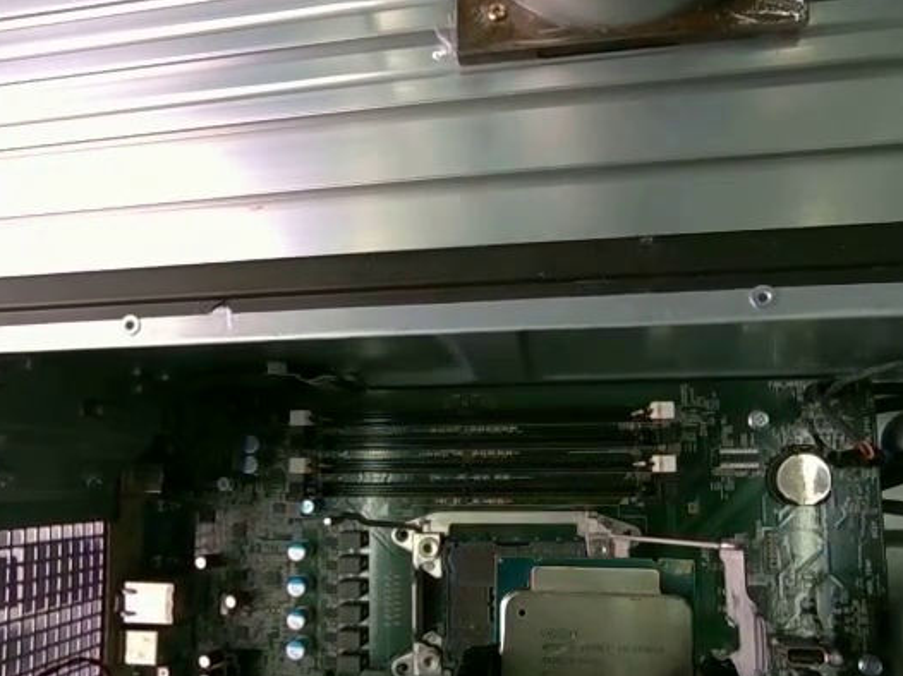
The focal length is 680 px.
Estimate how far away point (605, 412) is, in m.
0.28
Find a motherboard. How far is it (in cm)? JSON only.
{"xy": [376, 532], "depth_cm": 29.1}
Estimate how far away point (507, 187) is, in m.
0.32
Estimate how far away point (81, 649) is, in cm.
26.0
